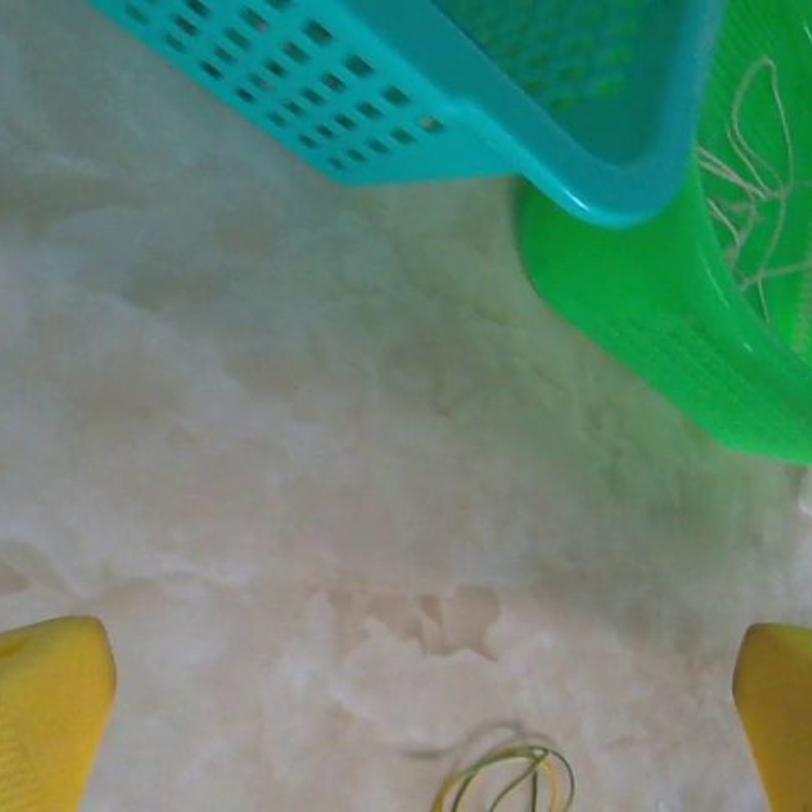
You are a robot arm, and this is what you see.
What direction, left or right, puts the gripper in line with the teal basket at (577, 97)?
Right.
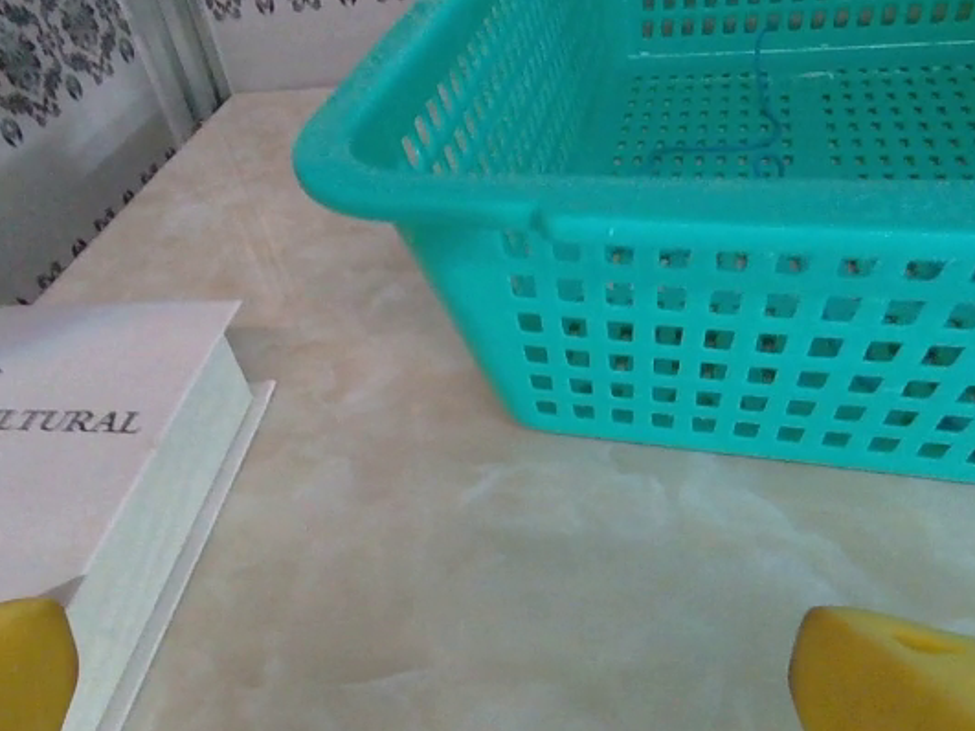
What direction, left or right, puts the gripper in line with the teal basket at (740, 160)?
Right.
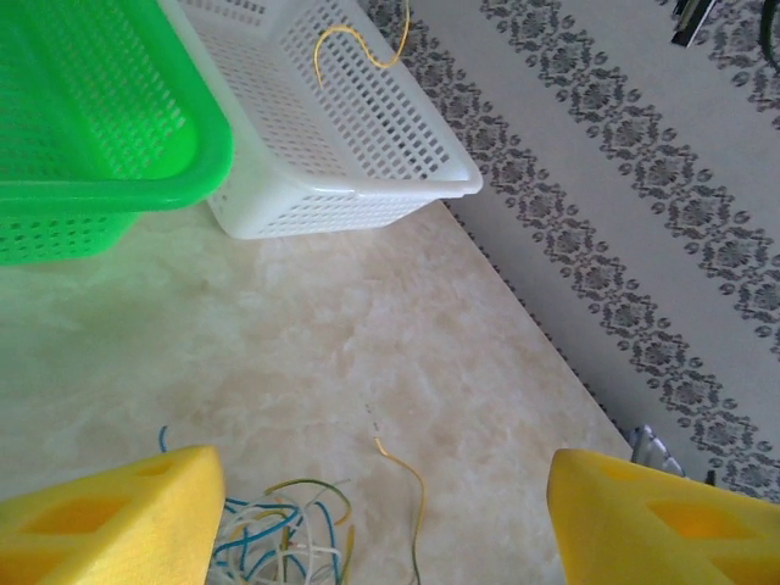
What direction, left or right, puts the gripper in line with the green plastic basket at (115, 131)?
Left.
